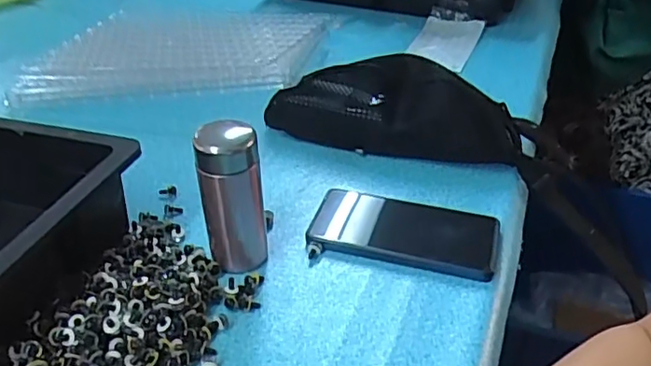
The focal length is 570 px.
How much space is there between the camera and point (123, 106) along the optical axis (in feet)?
2.21

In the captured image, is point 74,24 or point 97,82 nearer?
point 97,82

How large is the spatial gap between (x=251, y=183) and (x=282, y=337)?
0.402ft

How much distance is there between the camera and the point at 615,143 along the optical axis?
142.5 cm

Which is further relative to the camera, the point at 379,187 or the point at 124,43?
the point at 124,43

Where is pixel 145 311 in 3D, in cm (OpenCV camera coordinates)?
(-13.3, 9.5, 42.4)

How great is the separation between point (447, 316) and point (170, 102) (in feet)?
1.32

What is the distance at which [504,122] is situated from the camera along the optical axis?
0.63 m

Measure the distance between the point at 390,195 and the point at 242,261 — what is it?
0.559ft

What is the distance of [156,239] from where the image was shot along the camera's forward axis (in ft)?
1.70

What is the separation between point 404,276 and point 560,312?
118.5 centimetres

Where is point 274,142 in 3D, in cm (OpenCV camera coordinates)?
(-5.8, -4.7, 66.1)

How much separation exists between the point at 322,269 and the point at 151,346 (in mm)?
161

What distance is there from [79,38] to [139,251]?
434 millimetres

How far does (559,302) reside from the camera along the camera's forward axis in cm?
150.4

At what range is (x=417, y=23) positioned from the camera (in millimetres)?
988

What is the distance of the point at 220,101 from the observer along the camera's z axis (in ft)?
2.16

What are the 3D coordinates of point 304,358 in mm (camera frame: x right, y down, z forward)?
(-16, 130, 425)

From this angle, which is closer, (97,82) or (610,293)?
(97,82)

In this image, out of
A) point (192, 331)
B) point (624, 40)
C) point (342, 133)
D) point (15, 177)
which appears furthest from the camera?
point (624, 40)

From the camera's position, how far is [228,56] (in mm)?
693

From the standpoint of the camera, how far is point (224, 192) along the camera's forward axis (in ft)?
1.47

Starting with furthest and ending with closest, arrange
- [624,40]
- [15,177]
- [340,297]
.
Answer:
[624,40] > [15,177] > [340,297]
